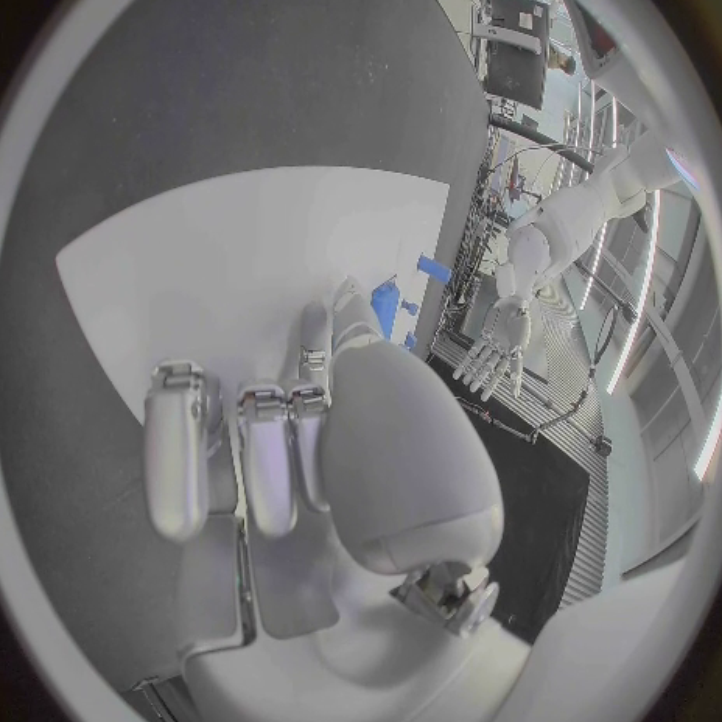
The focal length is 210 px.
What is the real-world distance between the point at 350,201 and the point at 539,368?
829 millimetres

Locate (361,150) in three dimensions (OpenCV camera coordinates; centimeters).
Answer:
(0.1, -11.1, 11.1)

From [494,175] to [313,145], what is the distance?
91.3 cm

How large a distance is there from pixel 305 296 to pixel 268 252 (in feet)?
0.120

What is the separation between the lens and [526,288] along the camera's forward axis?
0.316 metres

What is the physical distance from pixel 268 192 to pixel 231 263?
3.1cm

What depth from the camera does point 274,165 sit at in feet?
0.241

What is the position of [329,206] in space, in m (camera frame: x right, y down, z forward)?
(-0.018, -0.073, 0.110)

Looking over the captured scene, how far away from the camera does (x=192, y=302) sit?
0.068 m

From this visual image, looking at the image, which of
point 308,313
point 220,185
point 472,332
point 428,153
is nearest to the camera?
point 220,185

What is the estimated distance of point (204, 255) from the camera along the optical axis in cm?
6.5

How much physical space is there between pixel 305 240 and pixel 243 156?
0.050m

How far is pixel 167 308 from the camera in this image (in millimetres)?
59

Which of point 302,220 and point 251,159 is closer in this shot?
point 251,159

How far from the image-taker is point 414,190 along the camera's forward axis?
0.188 metres

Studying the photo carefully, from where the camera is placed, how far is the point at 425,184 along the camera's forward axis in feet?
0.670

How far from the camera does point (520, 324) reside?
327 mm

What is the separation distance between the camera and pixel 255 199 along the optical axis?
0.242ft

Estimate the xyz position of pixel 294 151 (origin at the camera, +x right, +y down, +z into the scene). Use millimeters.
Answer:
(-31, -80, 78)

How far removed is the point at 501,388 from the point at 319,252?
1.238 metres

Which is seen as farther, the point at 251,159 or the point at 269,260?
the point at 269,260

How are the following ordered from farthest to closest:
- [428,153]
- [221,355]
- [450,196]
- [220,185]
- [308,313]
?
[450,196], [428,153], [308,313], [221,355], [220,185]

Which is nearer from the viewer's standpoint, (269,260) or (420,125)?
(269,260)
